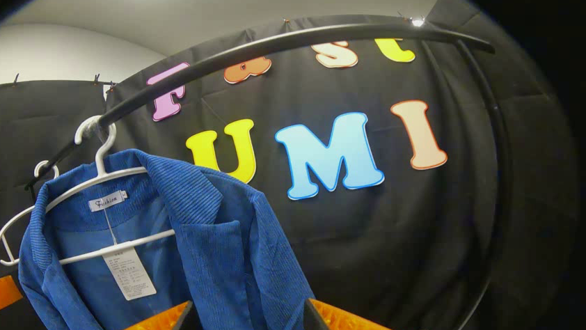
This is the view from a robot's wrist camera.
What's the as-the-crow-flies distance from pixel (89, 149) to pixel (314, 279)?
1) 16.1cm
2) 70.9cm
3) 33.8cm
4) 148.5cm
4) 148.5cm
how far away is pixel (80, 137) from the camera in this shot
1) 32.9cm
2) 18.7cm
2) 18.7cm
Depth reading at pixel (347, 202)?
1) 160.3cm
2) 79.0cm
3) 325.0cm
2) 79.0cm
Estimate the real-world distance between pixel (181, 215) and pixel (411, 113).
1) 45.6cm
2) 89.4cm
2) 89.4cm
How far does pixel (411, 113) lie from the point of view of this shot?
1) 79.2cm
2) 17.4cm
3) 169.0cm
4) 37.1cm
1) 79.2cm
How far does the camera sit from pixel (181, 215)?
1) 21.2cm
2) 39.3cm
3) 11.4cm
1) 21.2cm
How far back from the lens is pixel (89, 149)?
1) 92.8cm
2) 154.3cm
3) 426.4cm
4) 256.5cm
1) 92.8cm
distance from pixel (347, 202) to pixel (80, 137)?
1) 79.1cm
2) 50.2cm
1) 79.1cm
